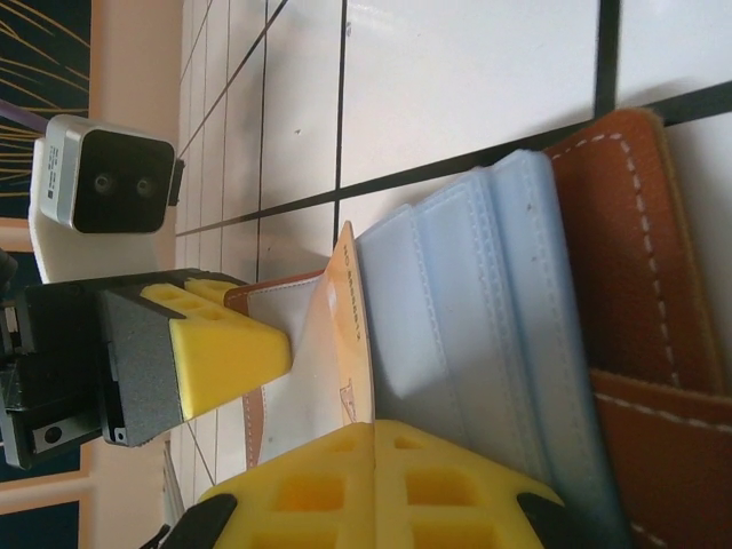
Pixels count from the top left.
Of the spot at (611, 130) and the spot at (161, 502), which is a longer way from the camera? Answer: The spot at (161, 502).
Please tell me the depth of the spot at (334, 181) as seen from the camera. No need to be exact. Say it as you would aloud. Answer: Six inches.
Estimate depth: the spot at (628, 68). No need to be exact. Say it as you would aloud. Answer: Three inches.
